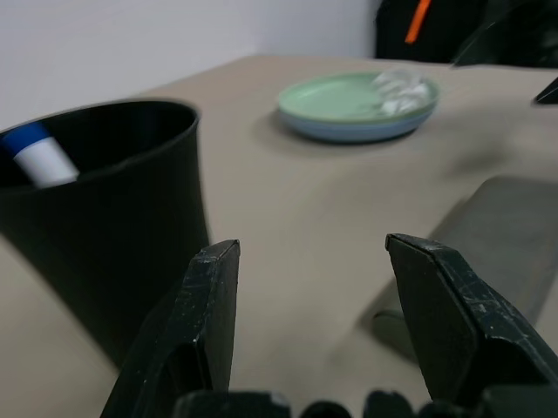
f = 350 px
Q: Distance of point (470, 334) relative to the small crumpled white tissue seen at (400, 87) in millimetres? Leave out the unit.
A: 426
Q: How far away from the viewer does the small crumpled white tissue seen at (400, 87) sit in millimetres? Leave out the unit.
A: 431
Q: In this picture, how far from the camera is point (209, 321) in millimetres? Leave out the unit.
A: 64
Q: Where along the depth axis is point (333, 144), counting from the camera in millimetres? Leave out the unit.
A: 364
